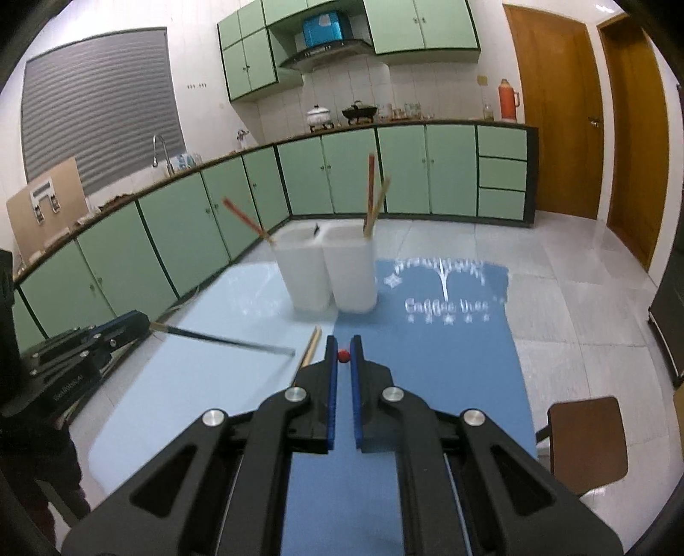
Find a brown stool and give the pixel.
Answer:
[586, 440]

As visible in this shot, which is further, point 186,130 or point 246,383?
point 186,130

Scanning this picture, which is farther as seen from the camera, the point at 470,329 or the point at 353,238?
the point at 353,238

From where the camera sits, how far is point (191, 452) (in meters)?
0.054

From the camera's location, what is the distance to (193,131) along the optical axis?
1.797 m

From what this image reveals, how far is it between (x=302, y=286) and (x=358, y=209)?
6.124ft

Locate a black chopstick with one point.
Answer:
[225, 341]

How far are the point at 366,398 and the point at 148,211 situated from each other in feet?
5.353

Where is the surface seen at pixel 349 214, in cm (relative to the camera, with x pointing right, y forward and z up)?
(4.9, 221.9, 56.6)

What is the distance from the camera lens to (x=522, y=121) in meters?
1.547

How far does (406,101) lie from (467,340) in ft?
7.650

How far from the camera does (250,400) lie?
0.290 metres

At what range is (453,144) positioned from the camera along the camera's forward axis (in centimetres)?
153.8

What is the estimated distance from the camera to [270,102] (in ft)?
7.714

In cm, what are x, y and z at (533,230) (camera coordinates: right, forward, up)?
(144.3, 158.5, 37.1)

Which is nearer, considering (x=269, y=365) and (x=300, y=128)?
(x=269, y=365)

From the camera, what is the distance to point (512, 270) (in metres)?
1.243

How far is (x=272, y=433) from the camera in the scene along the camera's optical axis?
64 millimetres

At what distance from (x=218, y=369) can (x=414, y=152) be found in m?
1.850

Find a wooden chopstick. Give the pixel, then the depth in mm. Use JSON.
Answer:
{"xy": [311, 349], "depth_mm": 350}
